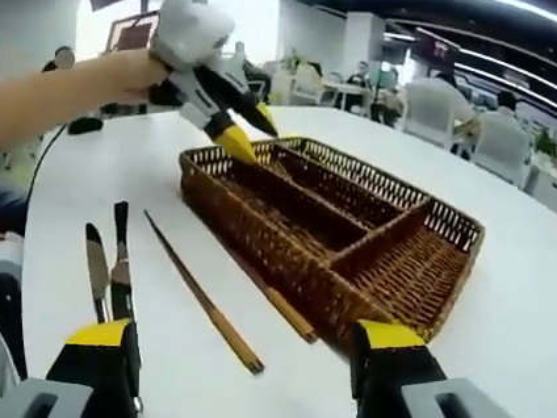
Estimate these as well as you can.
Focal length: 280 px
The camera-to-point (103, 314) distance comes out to 17.2 cm.
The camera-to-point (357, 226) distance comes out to 25.9 cm.
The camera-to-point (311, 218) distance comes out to 30.3 cm.
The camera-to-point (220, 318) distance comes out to 19.5 cm.
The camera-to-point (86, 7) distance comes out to 221.6 cm.
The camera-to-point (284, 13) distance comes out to 407.8 cm.
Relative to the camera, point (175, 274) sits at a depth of 22.9 cm.
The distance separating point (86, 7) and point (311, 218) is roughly 405.1 cm.
